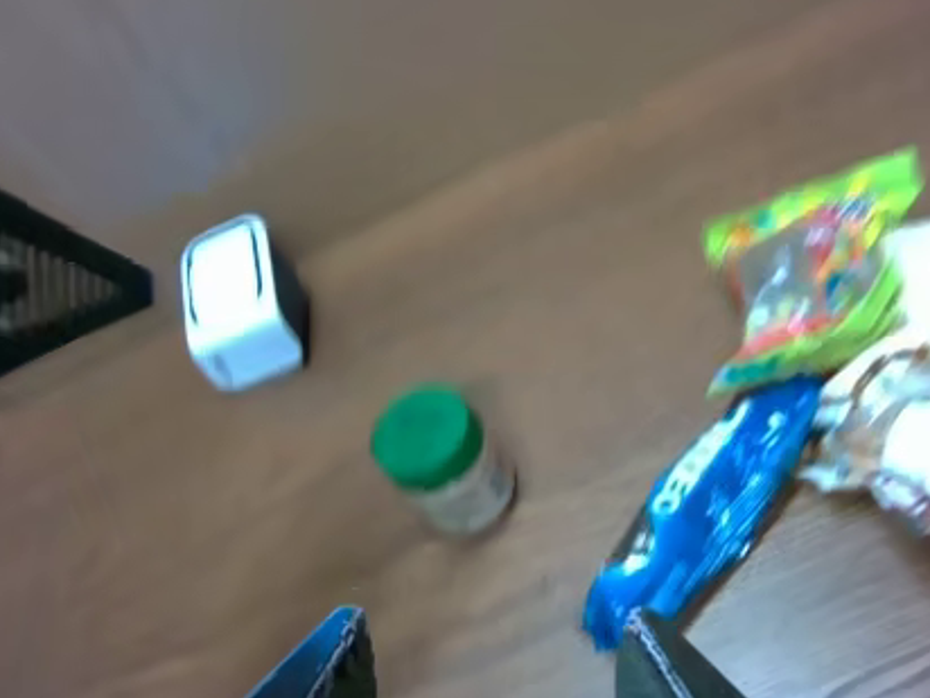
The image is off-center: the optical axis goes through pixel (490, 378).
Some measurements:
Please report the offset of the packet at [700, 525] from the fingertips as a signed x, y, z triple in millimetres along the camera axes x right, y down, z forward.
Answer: (114, 44, 300)
